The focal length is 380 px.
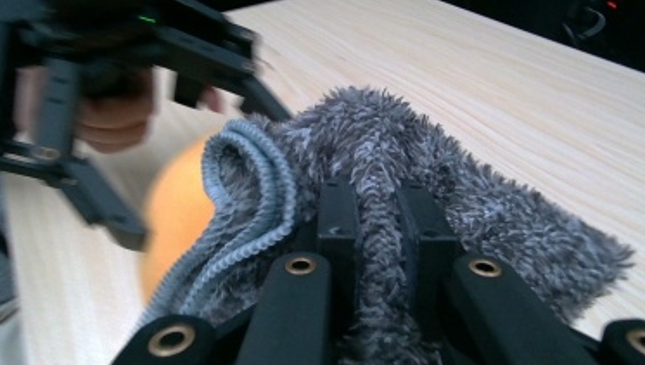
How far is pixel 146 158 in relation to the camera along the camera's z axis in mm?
316

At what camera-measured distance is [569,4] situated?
1419mm

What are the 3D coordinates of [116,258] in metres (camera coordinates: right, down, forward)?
(-0.131, 0.048, 0.243)

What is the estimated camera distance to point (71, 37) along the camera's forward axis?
160 millimetres

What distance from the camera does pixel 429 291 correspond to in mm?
74

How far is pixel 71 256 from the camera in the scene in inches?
9.63

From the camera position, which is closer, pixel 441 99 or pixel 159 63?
pixel 159 63

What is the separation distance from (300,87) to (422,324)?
35.1 centimetres

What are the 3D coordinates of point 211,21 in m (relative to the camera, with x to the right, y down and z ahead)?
(-0.060, -0.087, 0.204)

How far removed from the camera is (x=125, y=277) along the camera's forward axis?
0.761 feet

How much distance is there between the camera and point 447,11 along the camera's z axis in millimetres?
567

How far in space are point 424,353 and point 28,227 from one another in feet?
0.96

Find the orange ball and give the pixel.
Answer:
(175,222)

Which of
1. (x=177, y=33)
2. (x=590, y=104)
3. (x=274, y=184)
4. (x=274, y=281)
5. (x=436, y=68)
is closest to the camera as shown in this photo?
(x=274, y=281)

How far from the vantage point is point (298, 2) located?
1.969 ft

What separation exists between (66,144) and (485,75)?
1.322 feet

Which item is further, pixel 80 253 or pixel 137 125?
pixel 80 253

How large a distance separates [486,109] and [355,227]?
1.096 ft
